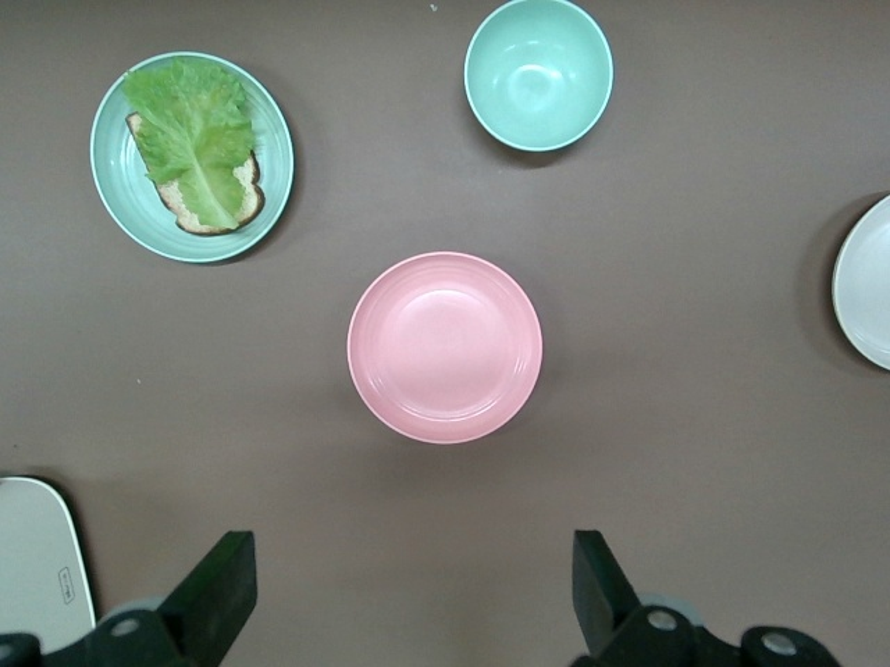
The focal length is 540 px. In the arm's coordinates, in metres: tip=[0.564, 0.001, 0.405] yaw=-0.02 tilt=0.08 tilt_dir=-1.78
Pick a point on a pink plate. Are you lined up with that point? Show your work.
Pink plate: at (442, 346)
Going straight down, the gripper lands at: (445, 334)
Offset right in the image ≈ -0.003 m
Offset up in the image ≈ -0.012 m
Image right, in the arm's axes = (cos(yaw), sin(yaw)) = (cos(-0.02), sin(-0.02)) = (1.000, -0.020)
Image up, in the arm's axes = (-sin(yaw), cos(yaw)) = (0.020, 1.000)
Move = offset right × image right + offset up × image up = -0.003 × (1.000, -0.020) + (-0.012) × (0.020, 1.000) = (-0.003, -0.012) m
Target = tip + move = (0.564, 0.001) + (-0.003, -0.012) = (0.561, -0.011) m
Length of the move = √((-0.003)² + (-0.012)²) = 0.012 m
Lined up (within 0.02 m)? 0.012 < 0.02, so yes
